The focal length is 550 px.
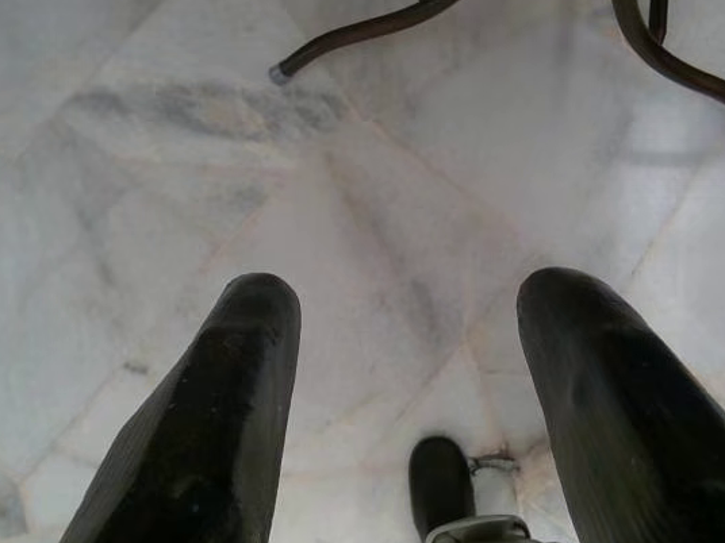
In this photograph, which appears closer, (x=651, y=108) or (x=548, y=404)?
(x=548, y=404)

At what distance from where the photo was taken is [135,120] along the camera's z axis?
0.768m

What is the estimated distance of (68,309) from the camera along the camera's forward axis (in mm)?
719

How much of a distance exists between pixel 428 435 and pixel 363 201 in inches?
11.68

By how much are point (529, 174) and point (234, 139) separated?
38.6 centimetres

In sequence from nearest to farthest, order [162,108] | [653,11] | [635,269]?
[653,11] → [635,269] → [162,108]

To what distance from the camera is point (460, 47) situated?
0.733 m

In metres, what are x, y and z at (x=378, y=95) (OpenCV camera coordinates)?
(0.021, -0.232, 0.731)

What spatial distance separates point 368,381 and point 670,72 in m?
0.471

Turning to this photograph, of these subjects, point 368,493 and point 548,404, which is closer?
point 548,404

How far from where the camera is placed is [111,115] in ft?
2.555

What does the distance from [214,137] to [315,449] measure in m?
0.425

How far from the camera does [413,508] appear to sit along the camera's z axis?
2.014 feet

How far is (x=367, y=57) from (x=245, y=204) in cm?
25.7

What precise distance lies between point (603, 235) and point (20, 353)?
748 millimetres

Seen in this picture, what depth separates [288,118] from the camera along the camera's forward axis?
2.419 feet

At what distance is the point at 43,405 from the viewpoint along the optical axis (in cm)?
69.9

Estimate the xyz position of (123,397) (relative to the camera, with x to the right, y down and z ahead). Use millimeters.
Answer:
(-295, 157, 690)

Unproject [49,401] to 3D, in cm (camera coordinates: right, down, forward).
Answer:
(-39.2, 16.4, 69.9)

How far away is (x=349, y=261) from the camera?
69.1 cm

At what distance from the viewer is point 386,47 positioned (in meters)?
0.744

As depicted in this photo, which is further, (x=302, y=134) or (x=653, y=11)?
(x=302, y=134)

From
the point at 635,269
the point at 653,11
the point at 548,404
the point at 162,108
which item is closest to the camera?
the point at 548,404
